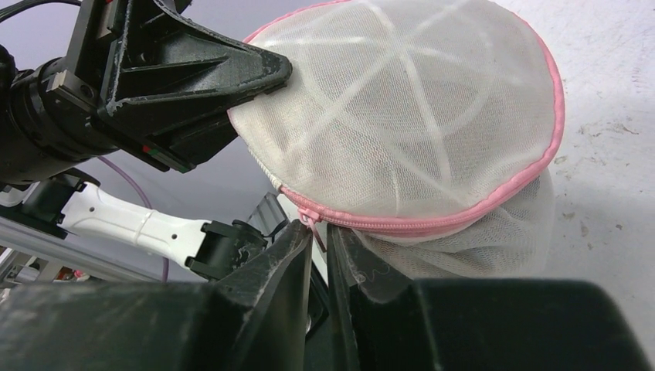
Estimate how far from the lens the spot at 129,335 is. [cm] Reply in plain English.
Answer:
The distance between the lens and the spot at 129,335 is 3 centimeters.
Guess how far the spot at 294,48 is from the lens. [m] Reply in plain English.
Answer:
The camera sees the spot at 294,48 at a depth of 0.16 meters.
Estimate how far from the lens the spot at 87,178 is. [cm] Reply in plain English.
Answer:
Looking through the camera, the spot at 87,178 is about 46 centimeters away.
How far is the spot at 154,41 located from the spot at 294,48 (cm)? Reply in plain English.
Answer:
As the crow flies, the spot at 154,41 to the spot at 294,48 is 8 centimeters.
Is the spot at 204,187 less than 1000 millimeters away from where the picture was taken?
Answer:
yes
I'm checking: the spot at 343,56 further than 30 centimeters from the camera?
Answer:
no
